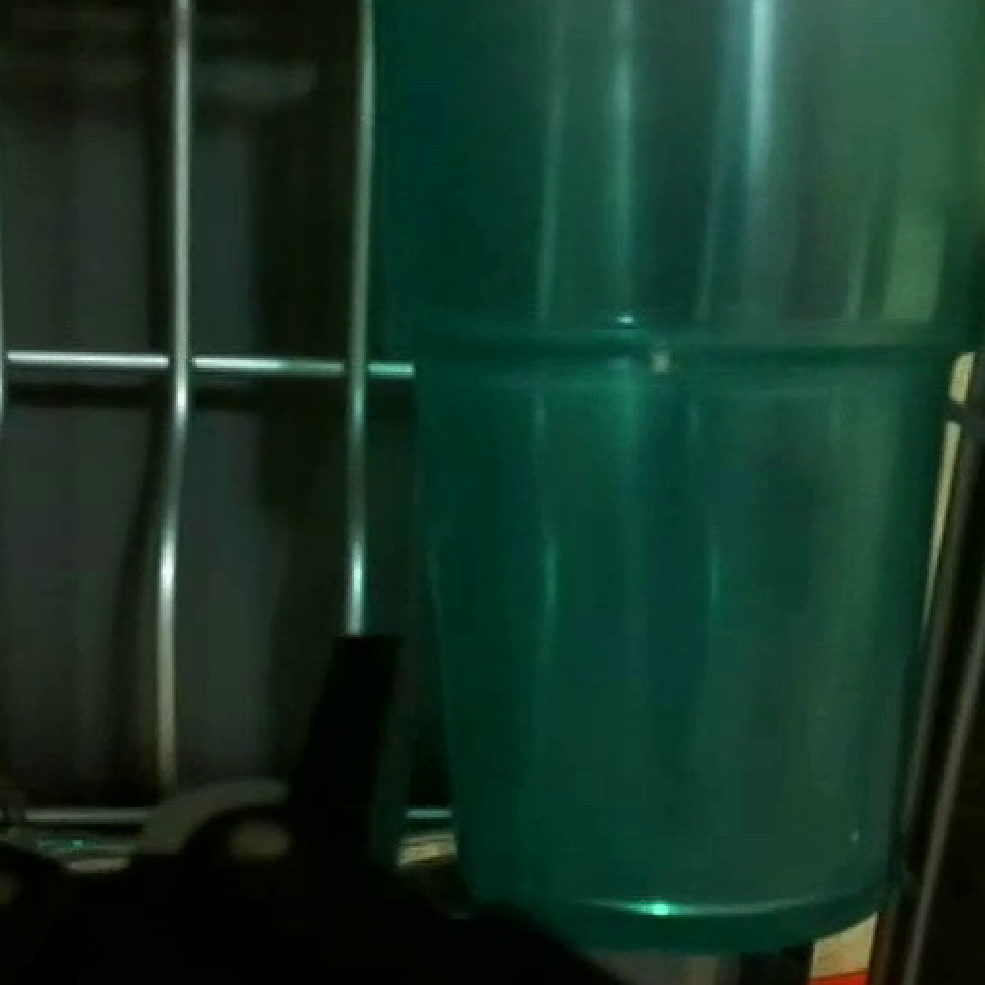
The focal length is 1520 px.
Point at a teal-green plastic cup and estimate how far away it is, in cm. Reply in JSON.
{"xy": [688, 7], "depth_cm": 17.8}
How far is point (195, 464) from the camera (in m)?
0.291
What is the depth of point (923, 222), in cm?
19.1
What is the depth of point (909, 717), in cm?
22.2
